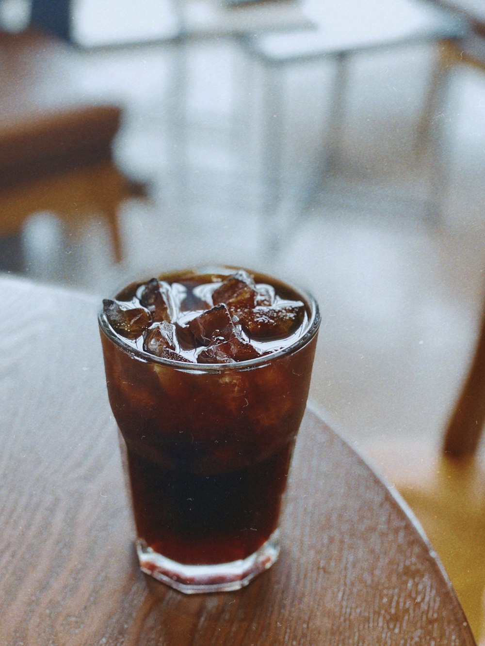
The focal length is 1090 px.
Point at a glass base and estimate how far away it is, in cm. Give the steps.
Location: (208, 572)
Endpoints: (145, 572), (271, 564)
Size in pixels = √((271 − 145)² + (572 − 564)²) = 126 px
Actual size ≈ 5.7 cm
Distance from the camera = focal length × actual size / size in pixels = 1090 × 5.7 / 126 = 49.3 cm
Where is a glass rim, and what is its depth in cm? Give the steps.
Location: (220, 366)
Endpoints: (109, 339), (317, 331)
Size in pixels = √((317 − 109)² + (339 − 331)²) = 208 px
Actual size ≈ 8.2 cm
Distance from the camera = focal length × actual size / size in pixels = 1090 × 8.2 / 208 = 43.0 cm
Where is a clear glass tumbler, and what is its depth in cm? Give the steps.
Location: (207, 456)
Endpoints: (197, 590), (298, 291)
Size in pixels = √((298 − 197)² + (590 − 291)²) = 316 px
Actual size ≈ 13.4 cm
Distance from the camera = focal length × actual size / size in pixels = 1090 × 13.4 / 316 = 46.2 cm
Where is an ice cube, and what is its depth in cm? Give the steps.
Location: (272, 320)
Endpoints: (242, 325), (304, 314)
Size in pixels = √((304 − 242)² + (325 − 314)²) = 63 px
Actual size ≈ 2.7 cm
Distance from the camera = focal length × actual size / size in pixels = 1090 × 2.7 / 63 = 46.7 cm
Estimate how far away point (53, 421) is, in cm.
55.5
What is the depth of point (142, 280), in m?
0.487
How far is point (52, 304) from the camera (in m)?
0.632
